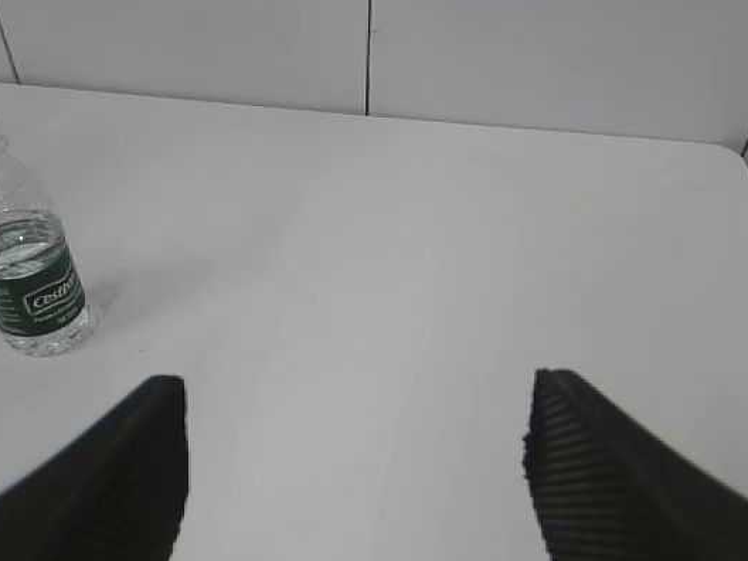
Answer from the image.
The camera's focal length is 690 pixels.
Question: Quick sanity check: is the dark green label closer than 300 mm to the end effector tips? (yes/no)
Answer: No

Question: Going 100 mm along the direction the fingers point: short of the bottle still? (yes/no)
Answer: Yes

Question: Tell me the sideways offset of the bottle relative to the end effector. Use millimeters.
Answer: Left: 206 mm

